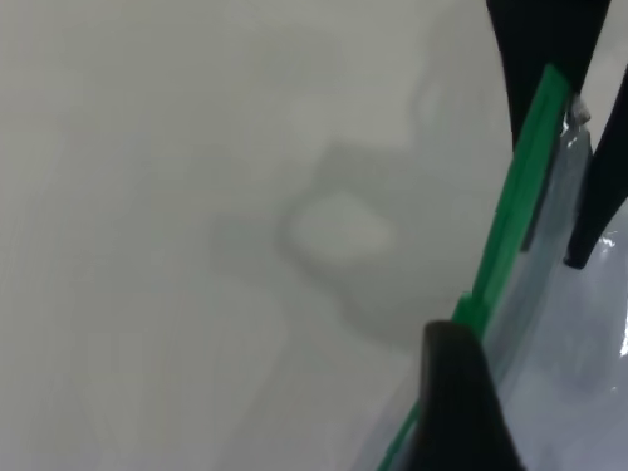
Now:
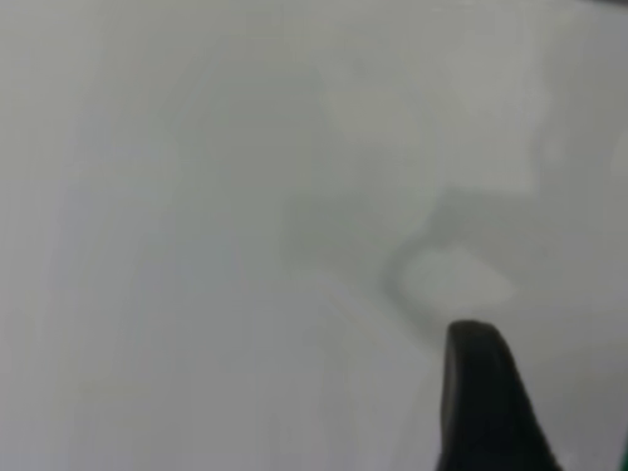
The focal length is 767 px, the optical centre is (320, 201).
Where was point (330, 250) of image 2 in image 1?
[222, 206]
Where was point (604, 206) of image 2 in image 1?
[473, 177]
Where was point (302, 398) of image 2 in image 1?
[186, 343]
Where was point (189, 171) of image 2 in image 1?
[86, 125]
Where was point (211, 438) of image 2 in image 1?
[94, 380]
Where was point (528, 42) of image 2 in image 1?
[415, 28]
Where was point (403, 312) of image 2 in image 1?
[288, 265]
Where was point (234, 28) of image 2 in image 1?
out of view
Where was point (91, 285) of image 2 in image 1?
out of view
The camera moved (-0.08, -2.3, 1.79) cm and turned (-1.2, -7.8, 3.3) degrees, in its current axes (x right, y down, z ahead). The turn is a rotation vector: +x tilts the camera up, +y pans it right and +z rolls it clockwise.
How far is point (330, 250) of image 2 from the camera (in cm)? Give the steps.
Match in image 1: (222, 206)
Lens distortion: small
Without the rotation = (222, 206) rotated by (1.2, 7.8, -3.3) degrees = (327, 193)
Parallax in y = 193 − 250 = -57 px
Pixels from centre = 193 − 201 = -8 px
Depth = (focal length × move down − pixels from centre × move ahead) / parallax = (767 × (-2.3) − (-8) × 1.79) / (-57) = (-1764.1 − (-14.32)) / (-57) = -1749.78 / (-57) = 30.7 cm
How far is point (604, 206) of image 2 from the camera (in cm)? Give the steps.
Match in image 1: (473, 177)
Lens distortion: small
Without the rotation = (473, 177) rotated by (1.2, 7.8, -3.3) degrees = (583, 147)
Parallax in y = 147 − 206 = -59 px
Pixels from centre = 147 − 201 = -54 px
Depth = (focal length × move down − pixels from centre × move ahead) / parallax = (767 × (-2.3) − (-54) × 1.79) / (-59) = (-1764.1 − (-96.66)) / (-59) = -1667.44 / (-59) = 28.3 cm
